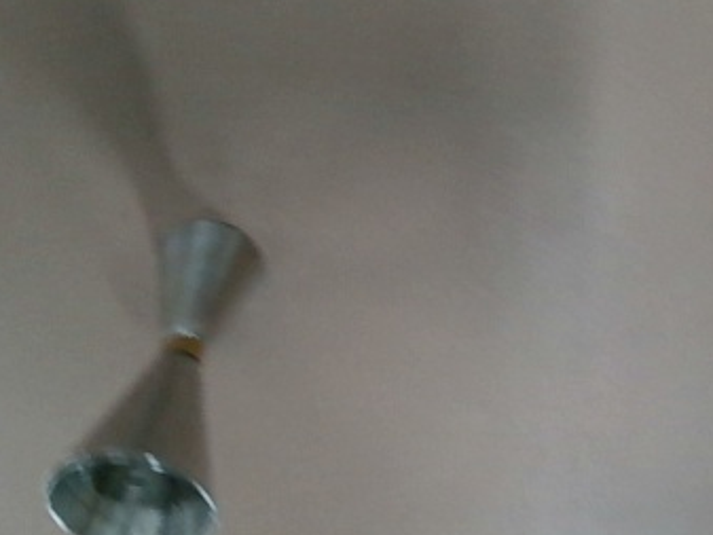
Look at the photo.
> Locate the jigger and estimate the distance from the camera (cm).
x=172, y=407, 25 cm
